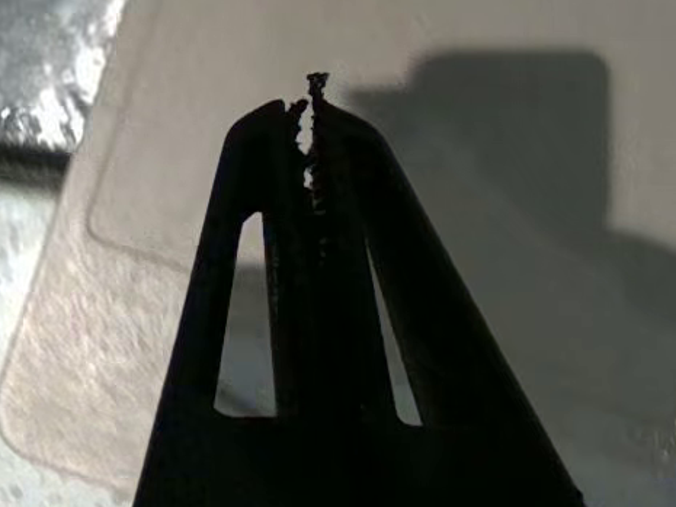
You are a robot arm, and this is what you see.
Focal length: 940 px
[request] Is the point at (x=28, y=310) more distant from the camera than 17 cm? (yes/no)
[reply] yes
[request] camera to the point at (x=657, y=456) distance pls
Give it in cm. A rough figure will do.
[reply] 26 cm
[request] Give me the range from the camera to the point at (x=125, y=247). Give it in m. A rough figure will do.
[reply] 0.24 m
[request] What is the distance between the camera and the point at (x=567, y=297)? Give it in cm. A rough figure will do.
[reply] 25 cm
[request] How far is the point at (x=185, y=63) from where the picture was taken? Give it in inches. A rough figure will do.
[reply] 9 in
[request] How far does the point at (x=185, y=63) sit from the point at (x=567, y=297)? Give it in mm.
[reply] 116 mm
